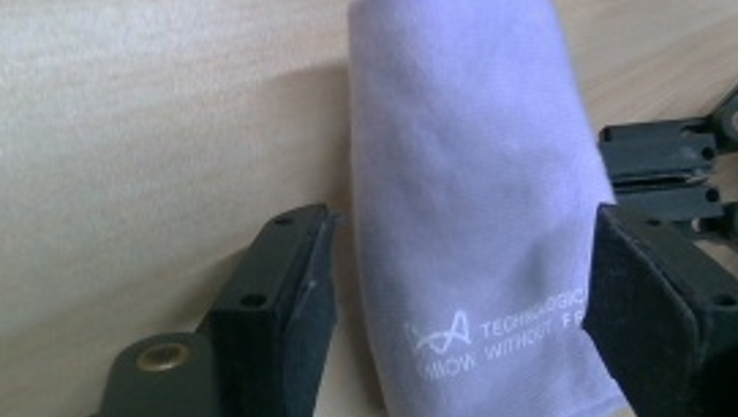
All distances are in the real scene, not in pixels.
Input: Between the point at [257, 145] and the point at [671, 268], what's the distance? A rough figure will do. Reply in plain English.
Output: My estimate is 8 cm.
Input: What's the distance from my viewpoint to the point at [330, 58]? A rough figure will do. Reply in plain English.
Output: Estimated at 12 cm.
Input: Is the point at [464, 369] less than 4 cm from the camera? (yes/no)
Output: no
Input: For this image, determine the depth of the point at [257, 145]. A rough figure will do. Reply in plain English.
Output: The point at [257, 145] sits about 11 cm away.
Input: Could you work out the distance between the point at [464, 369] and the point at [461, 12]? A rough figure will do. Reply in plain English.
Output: Around 6 cm.
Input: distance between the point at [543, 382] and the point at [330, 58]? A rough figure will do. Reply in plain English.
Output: I get 8 cm.
